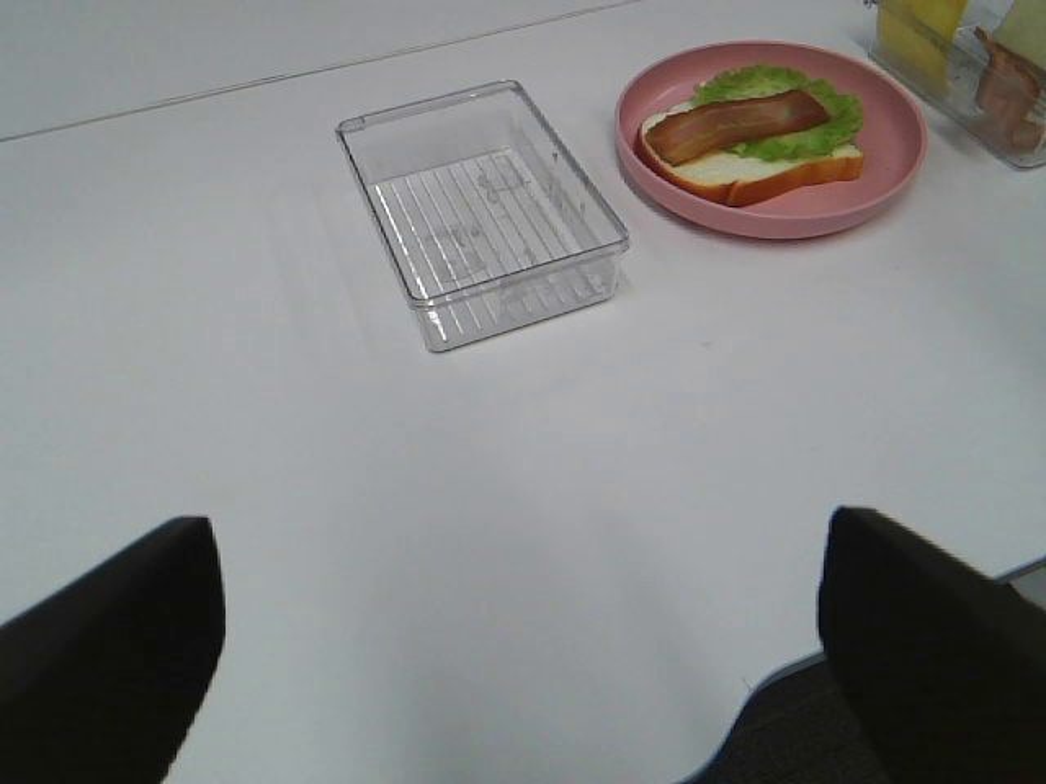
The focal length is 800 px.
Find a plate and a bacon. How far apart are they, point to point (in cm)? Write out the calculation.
Plate: pixel (814, 211), depth ≈ 53.9 cm
Bacon: pixel (713, 126), depth ≈ 55.5 cm
Difference in the image plane ≈ 8.8 cm
Depth difference = 55.5 - 53.9 = 1.6 cm
Straight-line distance = √(difference in the image plane² + depth difference²) = √(8.8² + 1.6²) = 8.9 cm
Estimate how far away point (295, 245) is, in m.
0.544
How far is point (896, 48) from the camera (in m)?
0.642
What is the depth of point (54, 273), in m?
0.534
